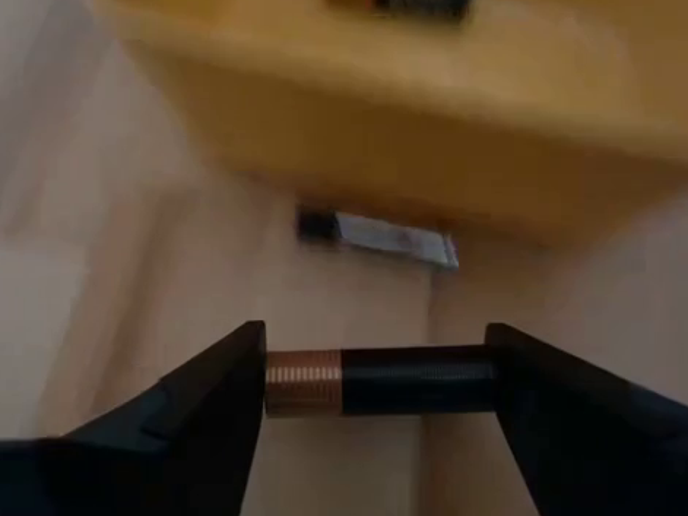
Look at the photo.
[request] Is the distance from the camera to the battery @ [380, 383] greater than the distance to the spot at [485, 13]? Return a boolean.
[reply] false
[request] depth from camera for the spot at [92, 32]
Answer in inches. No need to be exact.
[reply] I'd say 6 inches.
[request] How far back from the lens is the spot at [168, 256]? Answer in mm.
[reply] The depth is 129 millimeters.
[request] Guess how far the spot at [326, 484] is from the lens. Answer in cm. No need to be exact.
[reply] The camera is 11 centimeters from the spot at [326, 484].
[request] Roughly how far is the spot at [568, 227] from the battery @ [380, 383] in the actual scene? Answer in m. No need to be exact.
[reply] That's roughly 0.07 meters.
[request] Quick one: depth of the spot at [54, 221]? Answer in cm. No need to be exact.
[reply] I'd say 13 centimeters.
